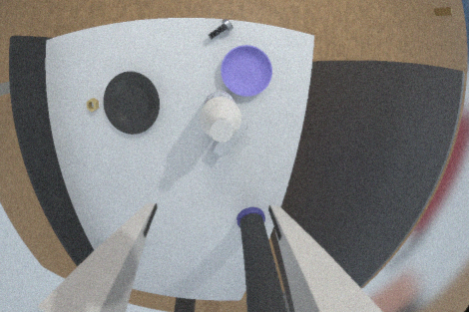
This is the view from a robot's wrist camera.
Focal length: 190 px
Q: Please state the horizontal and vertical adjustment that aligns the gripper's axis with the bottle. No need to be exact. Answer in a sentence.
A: The end effector points straight at the bottle after shifting 8 mm right and 36 mm up.
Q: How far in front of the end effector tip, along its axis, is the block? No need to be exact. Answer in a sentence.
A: The forward distance from the fingertips along the tool axis to the block is 291 mm.
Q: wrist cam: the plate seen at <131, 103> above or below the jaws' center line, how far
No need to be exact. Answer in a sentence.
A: In the tool frame, the up-or-down offset from the tool line to the plate seen at <131, 103> is 30 mm up.
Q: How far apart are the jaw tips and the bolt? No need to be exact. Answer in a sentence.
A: The gap between the jaw tips and the bolt is about 368 mm.
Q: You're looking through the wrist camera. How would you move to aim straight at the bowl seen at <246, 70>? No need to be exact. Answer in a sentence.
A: Pointing the fingers straight at the bowl seen at <246, 70> calls for a shift of 72 mm right and 102 mm up.
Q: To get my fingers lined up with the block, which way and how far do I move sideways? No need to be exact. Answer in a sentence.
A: Measured sideways from the fingers, the position of the block is 27 mm right.
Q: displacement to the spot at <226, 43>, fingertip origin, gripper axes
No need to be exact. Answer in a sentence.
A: For the tool tip to get to the spot at <226, 43>, move it 25 mm right, 163 mm up and 334 mm forward.
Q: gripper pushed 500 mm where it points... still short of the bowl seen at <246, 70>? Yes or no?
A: no
